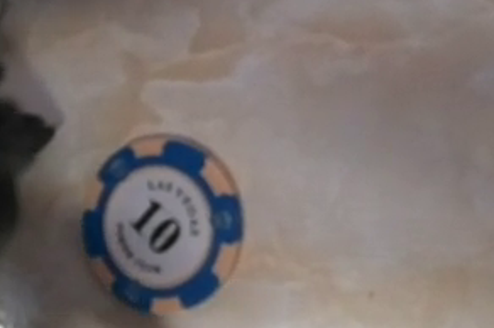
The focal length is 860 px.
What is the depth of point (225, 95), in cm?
19.4
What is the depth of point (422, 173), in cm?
17.8
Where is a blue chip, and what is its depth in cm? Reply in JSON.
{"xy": [161, 227], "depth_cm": 19.6}
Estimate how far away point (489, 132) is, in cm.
17.4
